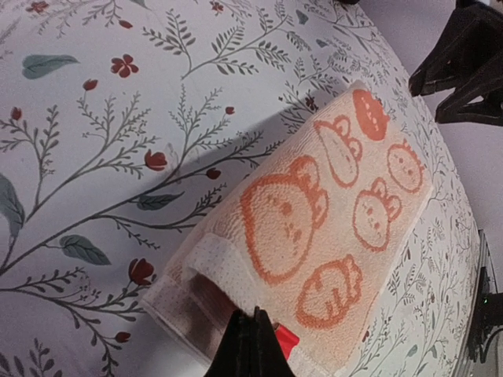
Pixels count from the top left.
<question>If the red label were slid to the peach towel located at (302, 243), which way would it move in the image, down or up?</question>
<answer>up</answer>
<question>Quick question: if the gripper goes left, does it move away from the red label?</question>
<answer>yes</answer>
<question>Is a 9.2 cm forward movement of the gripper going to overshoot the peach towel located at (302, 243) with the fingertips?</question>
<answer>yes</answer>
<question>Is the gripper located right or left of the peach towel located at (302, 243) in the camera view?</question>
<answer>left</answer>
